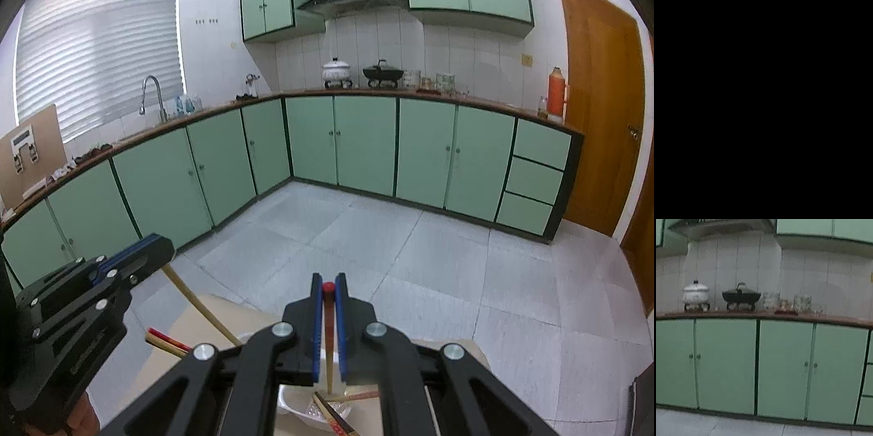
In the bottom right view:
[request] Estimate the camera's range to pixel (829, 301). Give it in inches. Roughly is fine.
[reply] 81 in
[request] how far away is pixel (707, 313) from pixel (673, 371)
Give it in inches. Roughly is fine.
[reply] 21 in
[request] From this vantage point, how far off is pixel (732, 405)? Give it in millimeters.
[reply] 1741 mm
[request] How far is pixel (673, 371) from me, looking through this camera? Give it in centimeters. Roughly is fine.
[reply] 180 cm
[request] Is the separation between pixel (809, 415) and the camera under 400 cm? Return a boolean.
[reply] true
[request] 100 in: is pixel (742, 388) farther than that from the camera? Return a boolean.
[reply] false
